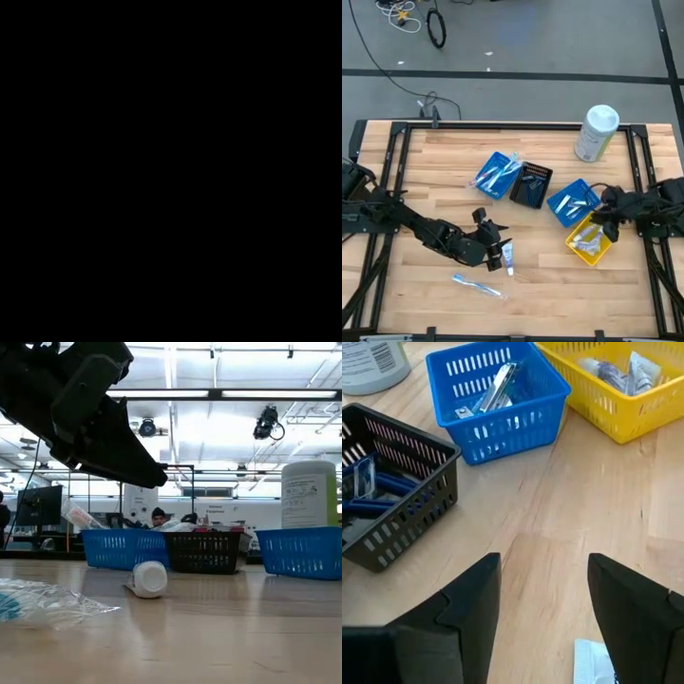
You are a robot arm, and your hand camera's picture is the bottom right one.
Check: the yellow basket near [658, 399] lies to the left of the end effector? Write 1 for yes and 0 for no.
0
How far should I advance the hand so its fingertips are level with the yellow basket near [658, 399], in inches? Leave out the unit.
7.1
